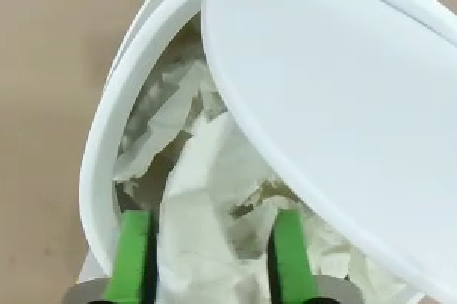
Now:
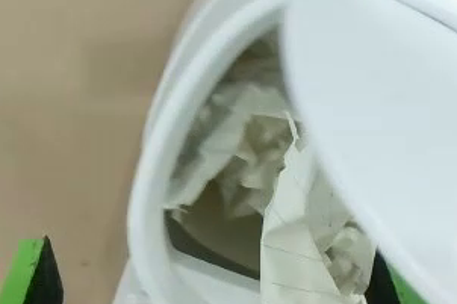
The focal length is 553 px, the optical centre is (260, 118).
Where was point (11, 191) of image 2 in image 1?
out of view
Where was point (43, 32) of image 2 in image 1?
[6, 25]
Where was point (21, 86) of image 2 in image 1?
out of view
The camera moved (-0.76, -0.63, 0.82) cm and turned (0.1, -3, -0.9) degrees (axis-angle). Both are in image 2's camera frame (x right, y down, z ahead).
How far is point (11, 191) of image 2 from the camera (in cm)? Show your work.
Match in image 1: out of view, so can't triangulate
Depth: about 29.4 cm
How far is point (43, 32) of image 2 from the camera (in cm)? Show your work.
Match in image 1: (6, 25)
Lens distortion: too large to triangulate
Depth: about 26.3 cm
